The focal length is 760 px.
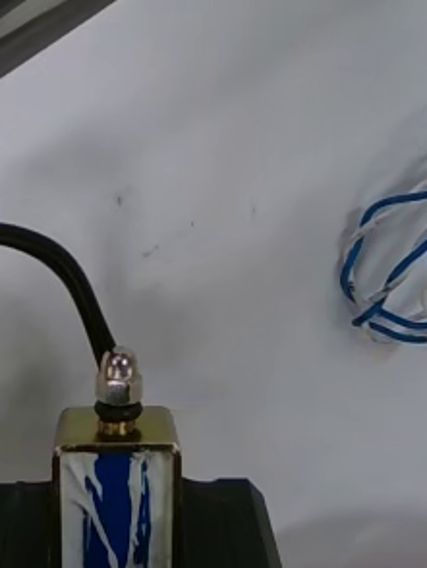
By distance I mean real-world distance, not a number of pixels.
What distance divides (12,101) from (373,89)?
55mm

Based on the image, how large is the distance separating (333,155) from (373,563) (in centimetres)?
7.7

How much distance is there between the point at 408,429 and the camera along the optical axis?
0.14 meters

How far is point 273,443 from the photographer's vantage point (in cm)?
13.6

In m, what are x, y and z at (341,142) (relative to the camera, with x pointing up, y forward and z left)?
(0.022, 0.119, -0.020)

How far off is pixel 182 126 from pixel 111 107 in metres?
0.01

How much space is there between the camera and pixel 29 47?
10.0 centimetres

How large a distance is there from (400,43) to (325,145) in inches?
0.76

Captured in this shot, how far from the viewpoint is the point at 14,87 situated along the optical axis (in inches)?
4.01

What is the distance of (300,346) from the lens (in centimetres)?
13.0

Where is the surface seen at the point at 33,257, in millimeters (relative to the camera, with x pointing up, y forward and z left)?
(4, 112, 27)

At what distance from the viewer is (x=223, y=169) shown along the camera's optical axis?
11.5 cm

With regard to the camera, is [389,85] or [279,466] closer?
[389,85]

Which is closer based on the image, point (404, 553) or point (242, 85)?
point (242, 85)

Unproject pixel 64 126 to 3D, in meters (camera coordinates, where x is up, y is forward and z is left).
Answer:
(0.022, 0.106, 0.021)

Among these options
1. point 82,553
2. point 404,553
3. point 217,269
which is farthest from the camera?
point 404,553

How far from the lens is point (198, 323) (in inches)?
4.87

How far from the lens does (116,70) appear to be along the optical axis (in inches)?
4.13

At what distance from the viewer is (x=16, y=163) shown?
0.348ft

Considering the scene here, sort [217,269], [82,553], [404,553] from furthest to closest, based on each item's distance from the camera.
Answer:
1. [404,553]
2. [217,269]
3. [82,553]

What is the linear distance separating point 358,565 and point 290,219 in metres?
0.07

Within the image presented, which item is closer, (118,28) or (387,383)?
(118,28)
